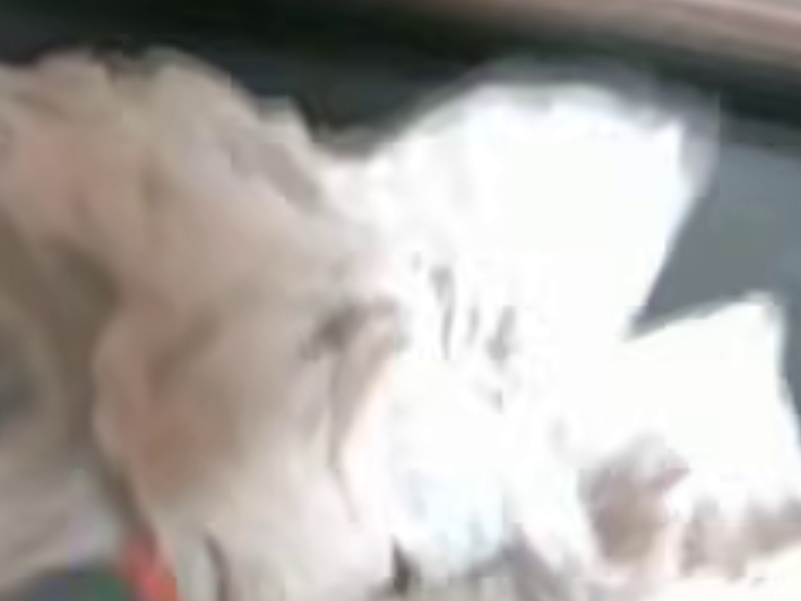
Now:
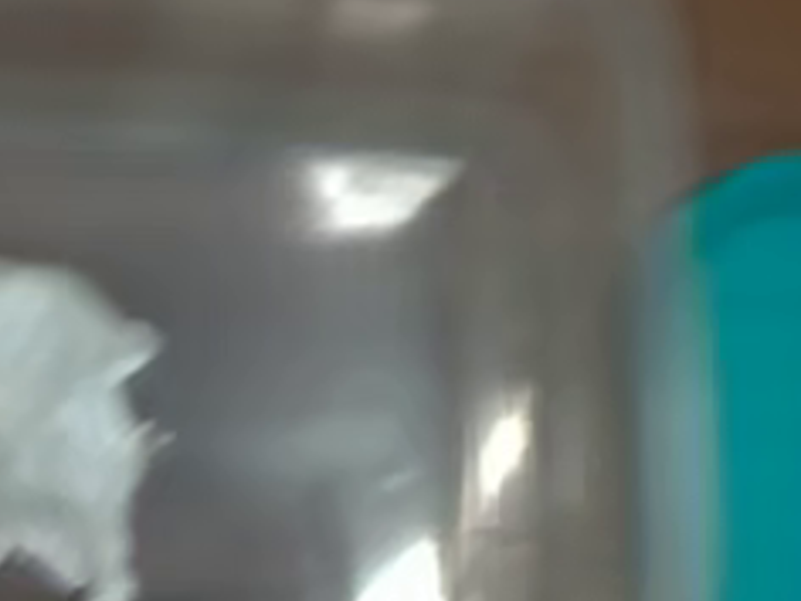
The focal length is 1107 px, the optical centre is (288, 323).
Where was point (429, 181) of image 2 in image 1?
out of view
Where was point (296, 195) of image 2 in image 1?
out of view
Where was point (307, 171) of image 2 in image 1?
out of view
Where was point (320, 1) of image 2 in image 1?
out of view
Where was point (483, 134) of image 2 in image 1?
out of view
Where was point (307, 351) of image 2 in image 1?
out of view
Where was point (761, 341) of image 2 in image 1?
out of view
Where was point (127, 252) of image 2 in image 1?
out of view
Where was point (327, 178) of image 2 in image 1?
out of view
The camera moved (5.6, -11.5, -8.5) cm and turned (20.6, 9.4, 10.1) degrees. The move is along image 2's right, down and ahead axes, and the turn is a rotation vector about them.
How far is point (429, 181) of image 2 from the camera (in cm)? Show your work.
Match in image 1: out of view, so can't triangulate
Estimated depth ≈ 29.7 cm
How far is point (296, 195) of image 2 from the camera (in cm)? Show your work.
Match in image 1: out of view, so can't triangulate
Estimated depth ≈ 29.5 cm
